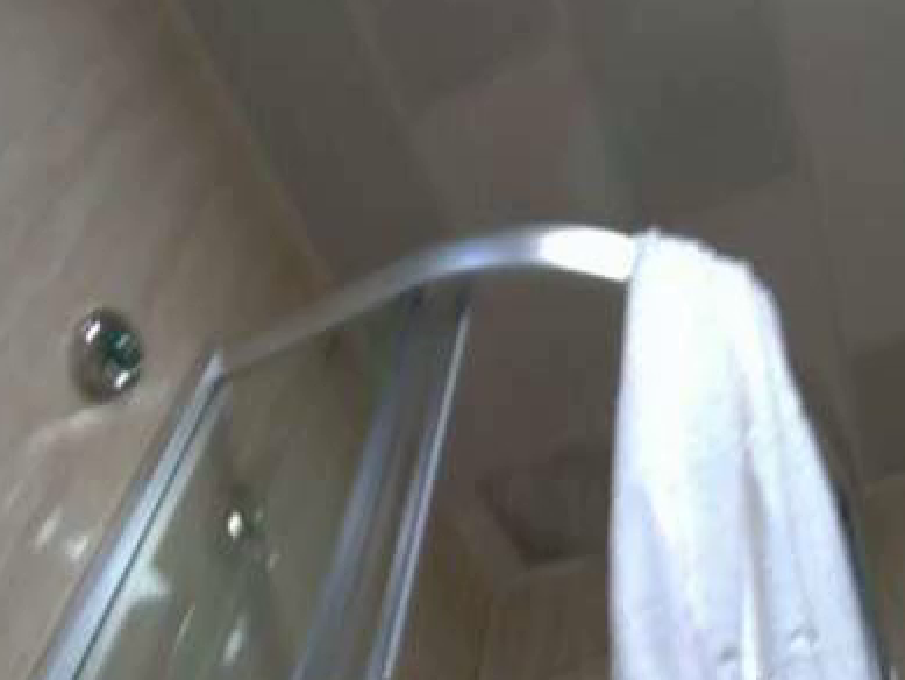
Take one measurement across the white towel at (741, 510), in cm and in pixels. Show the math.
Actual size ≈ 21.1 cm
Opposite edges: (613, 509), (836, 511)
Size in pixels = √((836 - 613)² + (511 - 509)²) = 223 px
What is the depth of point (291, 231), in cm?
141.0
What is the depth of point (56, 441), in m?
0.922
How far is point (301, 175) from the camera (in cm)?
136.7
